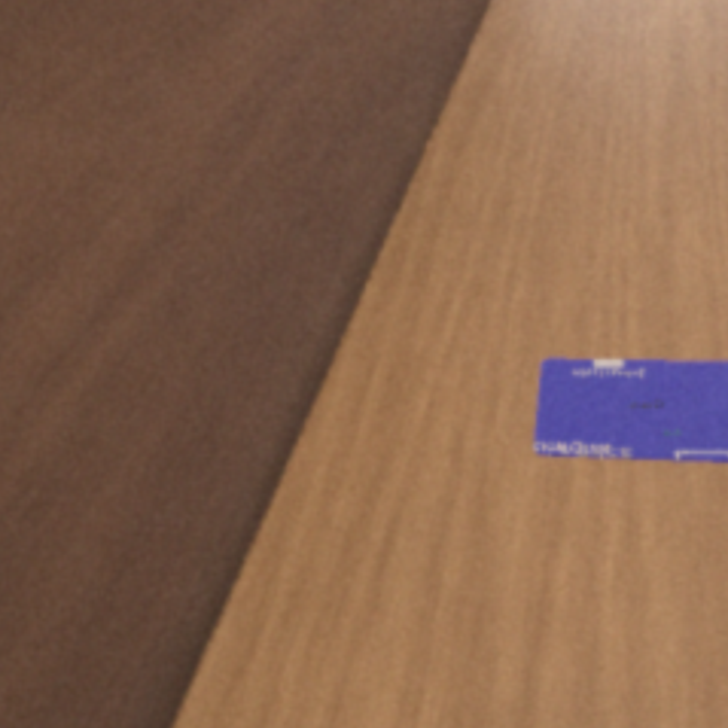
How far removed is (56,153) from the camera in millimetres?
211

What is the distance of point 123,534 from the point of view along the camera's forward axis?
246 mm

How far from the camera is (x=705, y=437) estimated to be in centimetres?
34.0

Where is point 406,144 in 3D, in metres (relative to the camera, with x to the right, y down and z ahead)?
(0.020, -0.103, 0.550)

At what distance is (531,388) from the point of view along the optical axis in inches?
14.62

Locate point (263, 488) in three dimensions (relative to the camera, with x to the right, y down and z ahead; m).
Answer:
(-0.030, 0.037, 0.345)

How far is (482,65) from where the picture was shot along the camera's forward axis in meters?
0.672

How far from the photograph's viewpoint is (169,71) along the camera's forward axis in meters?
0.263

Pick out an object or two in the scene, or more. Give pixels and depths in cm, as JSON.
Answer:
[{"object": "card", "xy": [692, 412], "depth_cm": 35.1}]

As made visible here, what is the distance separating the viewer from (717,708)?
25.5 centimetres

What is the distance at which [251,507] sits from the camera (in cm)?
33.4
